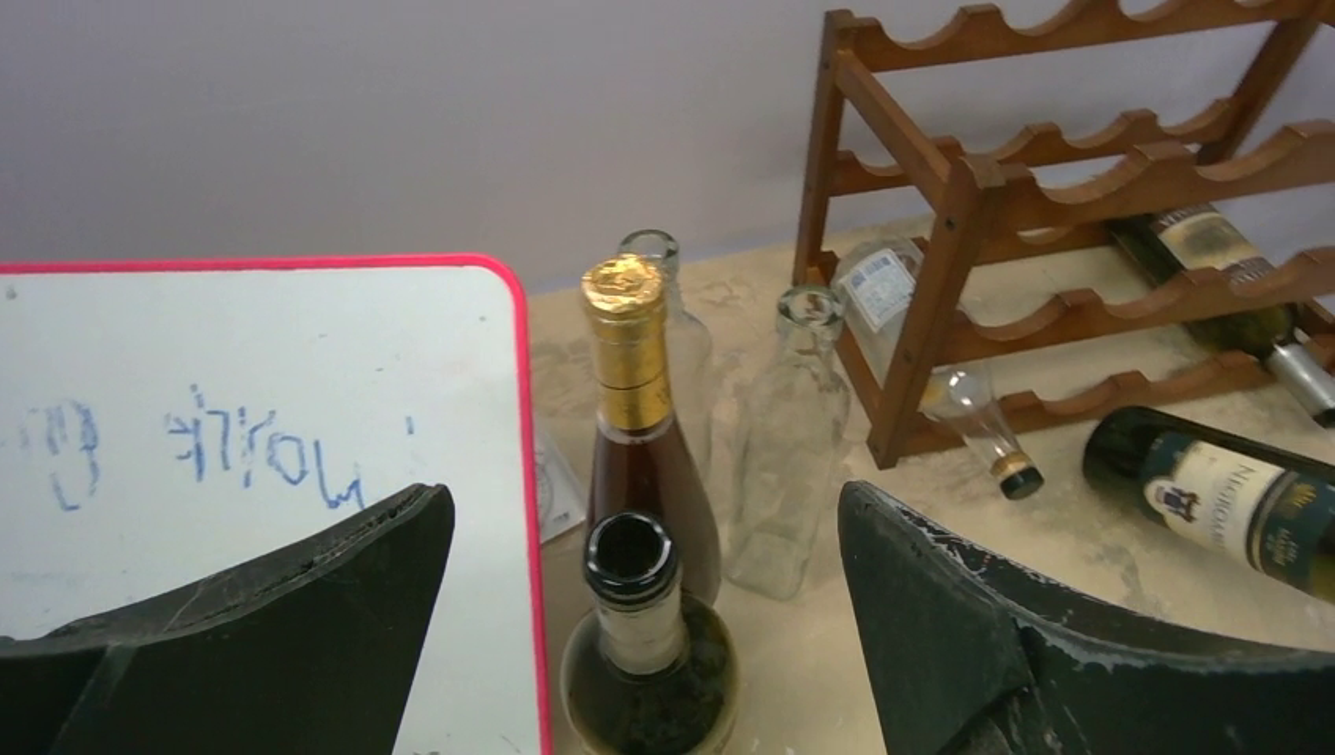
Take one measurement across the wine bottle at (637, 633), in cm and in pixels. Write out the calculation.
True size ≈ 6.2 cm
Edges: (573, 633), (728, 633)
Apparent size = 728 - 573 = 155 px
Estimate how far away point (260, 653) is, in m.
0.081
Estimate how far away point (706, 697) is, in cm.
26.0
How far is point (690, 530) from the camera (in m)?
0.320
